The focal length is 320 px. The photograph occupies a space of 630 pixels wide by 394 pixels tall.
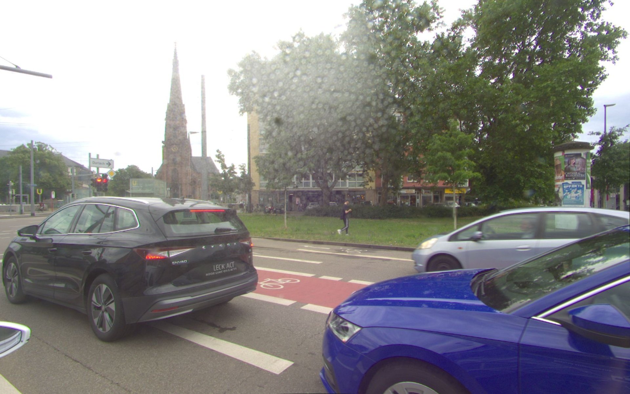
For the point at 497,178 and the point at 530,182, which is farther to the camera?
the point at 497,178

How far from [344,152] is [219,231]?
24.2m

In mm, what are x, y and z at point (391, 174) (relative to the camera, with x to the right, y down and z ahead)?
(7184, -2625, 30430)

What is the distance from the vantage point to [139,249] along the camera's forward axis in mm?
3410

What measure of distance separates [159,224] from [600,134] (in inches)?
1007

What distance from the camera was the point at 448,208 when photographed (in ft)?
98.1

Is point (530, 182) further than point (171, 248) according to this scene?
Yes

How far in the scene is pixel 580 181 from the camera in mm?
14779

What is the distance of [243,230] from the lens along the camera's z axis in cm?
437

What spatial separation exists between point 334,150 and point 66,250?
81.9 feet

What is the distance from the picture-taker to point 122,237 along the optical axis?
11.1 ft

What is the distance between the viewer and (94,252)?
3.75 meters

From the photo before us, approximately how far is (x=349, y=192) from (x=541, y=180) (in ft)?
101

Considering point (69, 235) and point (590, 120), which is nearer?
point (69, 235)

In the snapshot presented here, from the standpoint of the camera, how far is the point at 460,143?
13434mm

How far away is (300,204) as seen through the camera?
49923 mm

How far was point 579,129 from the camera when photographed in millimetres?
23527

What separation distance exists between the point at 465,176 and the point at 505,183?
14815mm

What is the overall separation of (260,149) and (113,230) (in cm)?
4856

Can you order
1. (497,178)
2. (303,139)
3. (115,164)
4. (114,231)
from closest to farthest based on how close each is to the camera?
(114,231) < (115,164) < (497,178) < (303,139)

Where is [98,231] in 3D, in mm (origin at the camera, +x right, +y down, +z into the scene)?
(-2648, 331, 3930)

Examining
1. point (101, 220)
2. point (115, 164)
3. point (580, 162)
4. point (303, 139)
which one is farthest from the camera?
point (303, 139)

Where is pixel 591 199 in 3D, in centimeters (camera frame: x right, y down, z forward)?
(1275, -18, 1489)
